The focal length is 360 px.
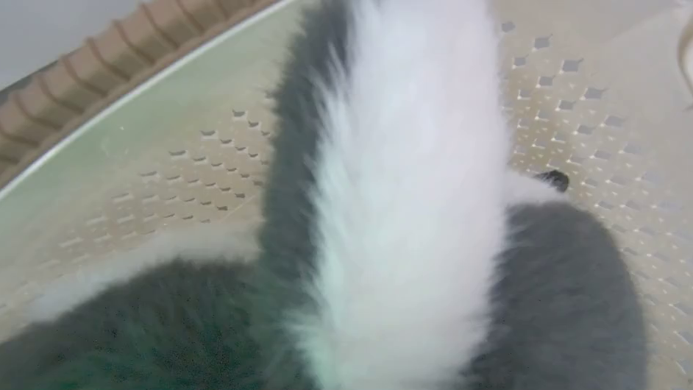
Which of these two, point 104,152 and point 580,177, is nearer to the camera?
point 104,152

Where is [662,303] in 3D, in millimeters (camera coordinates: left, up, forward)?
(-131, -45, 137)

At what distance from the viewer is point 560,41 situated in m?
0.118

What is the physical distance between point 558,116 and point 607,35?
0.042m

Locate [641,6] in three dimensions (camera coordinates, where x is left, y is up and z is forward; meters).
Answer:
(-0.082, 0.053, 0.094)

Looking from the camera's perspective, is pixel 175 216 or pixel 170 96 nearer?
pixel 170 96

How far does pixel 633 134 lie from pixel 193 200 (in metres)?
0.172

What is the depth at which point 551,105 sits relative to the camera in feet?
0.468

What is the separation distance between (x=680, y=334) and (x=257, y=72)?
7.49 inches

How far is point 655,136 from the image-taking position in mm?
114

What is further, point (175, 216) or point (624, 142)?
point (175, 216)

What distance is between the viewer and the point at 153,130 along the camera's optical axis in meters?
0.116

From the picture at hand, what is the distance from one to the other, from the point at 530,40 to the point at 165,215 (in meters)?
0.156

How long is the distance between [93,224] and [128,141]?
43mm

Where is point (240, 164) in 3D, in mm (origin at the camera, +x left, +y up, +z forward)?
(45, 13, 156)

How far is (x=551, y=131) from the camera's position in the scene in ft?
0.500

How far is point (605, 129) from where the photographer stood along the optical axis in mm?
130

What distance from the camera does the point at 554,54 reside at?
12.4cm

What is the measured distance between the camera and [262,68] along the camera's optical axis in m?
0.117

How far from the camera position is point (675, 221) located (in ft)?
0.396

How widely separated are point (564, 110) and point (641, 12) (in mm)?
48
